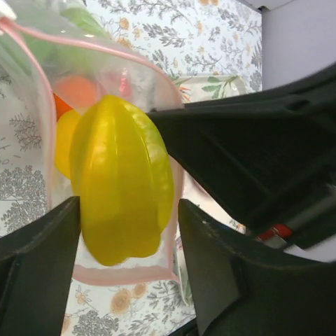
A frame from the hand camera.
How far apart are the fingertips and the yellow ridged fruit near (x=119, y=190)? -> Roughly 0.018 metres.
